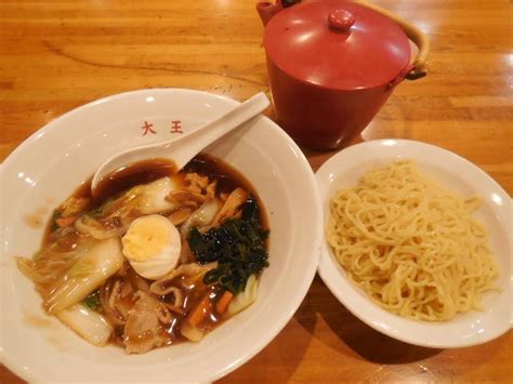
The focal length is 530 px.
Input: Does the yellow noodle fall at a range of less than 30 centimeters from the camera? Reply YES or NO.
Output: NO
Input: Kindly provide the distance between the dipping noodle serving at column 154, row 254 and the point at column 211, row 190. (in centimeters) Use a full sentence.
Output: The 3D distance between the dipping noodle serving at column 154, row 254 and the point at column 211, row 190 comes to 7.7 centimeters.
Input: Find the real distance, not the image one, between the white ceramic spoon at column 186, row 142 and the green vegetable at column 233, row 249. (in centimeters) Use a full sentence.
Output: In the real scene, the white ceramic spoon at column 186, row 142 and the green vegetable at column 233, row 249 are separated by 9.7 centimeters, point to point.
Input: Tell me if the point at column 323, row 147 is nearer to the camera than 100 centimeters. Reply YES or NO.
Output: YES
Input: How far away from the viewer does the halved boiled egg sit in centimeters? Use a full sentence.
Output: Along the camera's viewing axis, the halved boiled egg is 37.8 centimeters out.
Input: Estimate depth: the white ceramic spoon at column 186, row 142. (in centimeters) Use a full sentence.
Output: From the viewpoint of this photo, the white ceramic spoon at column 186, row 142 is 42.4 centimeters away.
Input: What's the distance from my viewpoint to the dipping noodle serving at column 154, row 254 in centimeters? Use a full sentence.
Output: The estimated depth of the dipping noodle serving at column 154, row 254 from the camera is 37.6 centimeters.
